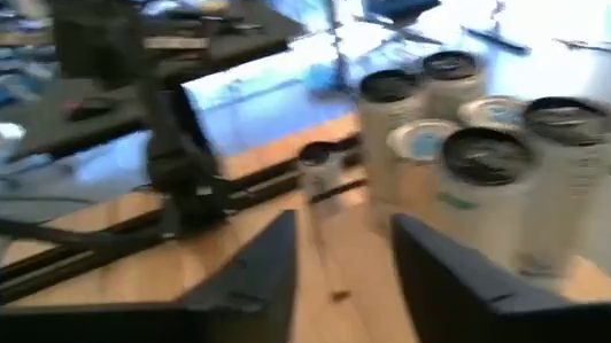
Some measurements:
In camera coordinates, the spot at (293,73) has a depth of 3.13 m.
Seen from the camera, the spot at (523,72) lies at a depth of 2.47 m.
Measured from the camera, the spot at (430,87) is 0.29 m away.
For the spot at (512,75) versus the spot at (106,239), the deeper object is the spot at (512,75).
